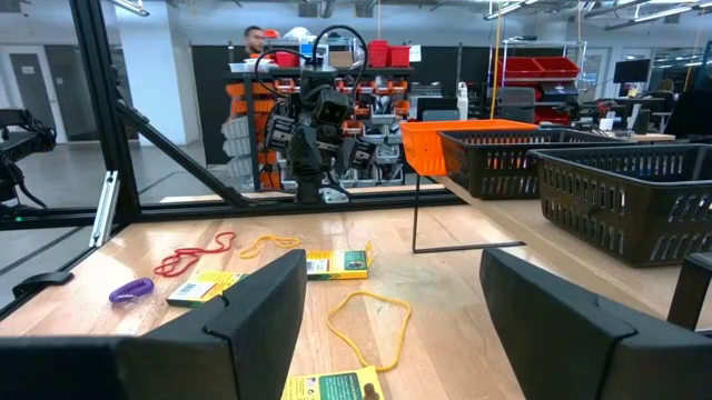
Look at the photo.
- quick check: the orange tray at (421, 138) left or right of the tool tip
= right
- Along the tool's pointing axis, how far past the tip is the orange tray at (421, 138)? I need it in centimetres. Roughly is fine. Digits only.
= 34
